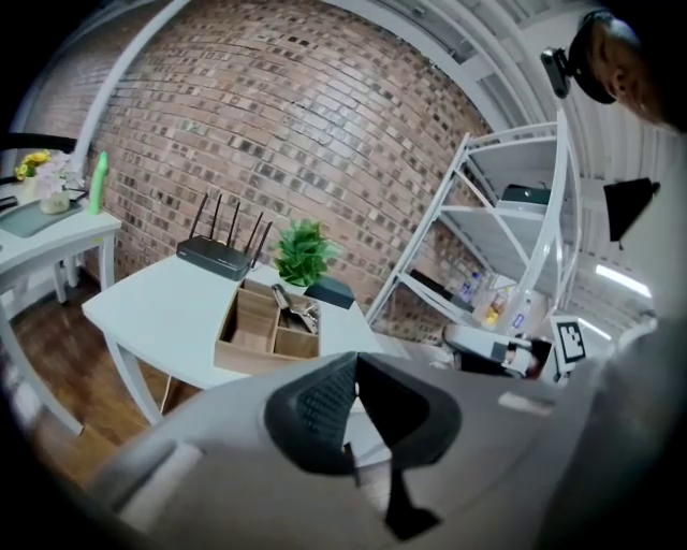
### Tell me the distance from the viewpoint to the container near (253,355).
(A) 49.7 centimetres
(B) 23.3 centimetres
B

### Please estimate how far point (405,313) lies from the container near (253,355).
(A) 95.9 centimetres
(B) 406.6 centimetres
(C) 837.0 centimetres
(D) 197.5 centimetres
A

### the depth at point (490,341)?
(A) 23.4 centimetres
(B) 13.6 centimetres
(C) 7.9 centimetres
B

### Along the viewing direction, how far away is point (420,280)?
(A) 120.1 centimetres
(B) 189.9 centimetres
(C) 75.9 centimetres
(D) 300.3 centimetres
C

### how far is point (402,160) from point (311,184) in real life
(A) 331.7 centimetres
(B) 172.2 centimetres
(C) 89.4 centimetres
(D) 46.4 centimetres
D

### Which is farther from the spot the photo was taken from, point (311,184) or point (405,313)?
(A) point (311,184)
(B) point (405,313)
B

